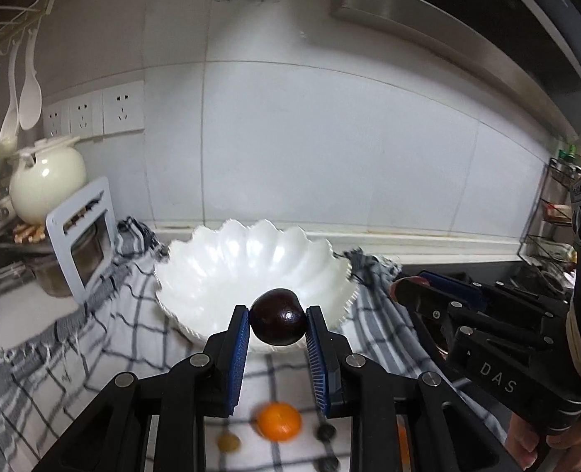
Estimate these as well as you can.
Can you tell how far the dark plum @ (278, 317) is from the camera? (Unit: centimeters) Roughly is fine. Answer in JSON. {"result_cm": 11}
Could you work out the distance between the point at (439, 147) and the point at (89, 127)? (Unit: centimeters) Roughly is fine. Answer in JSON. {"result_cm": 71}
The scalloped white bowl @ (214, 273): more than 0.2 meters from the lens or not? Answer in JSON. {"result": true}
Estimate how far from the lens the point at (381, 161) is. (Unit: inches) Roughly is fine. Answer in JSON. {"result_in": 18}
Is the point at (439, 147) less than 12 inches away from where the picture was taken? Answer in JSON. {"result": false}
